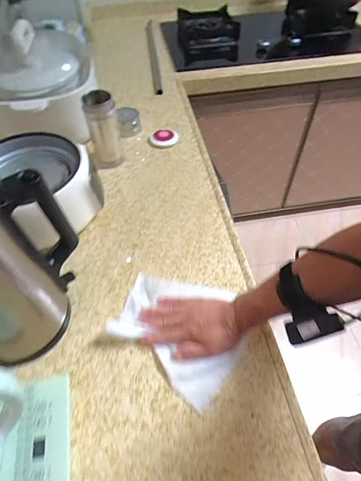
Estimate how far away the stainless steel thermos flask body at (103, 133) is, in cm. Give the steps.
Endpoints: (94, 90), (114, 167)
Actual span ~ 17.9 cm
Span in pixels = sqrt((114 - 94)**2 + (167 - 90)**2) = 80 px
Focal length ~ 330 px
Distance = focal length * actual span / span in pixels = 330 * 17.9 / 80 = 73.8 cm
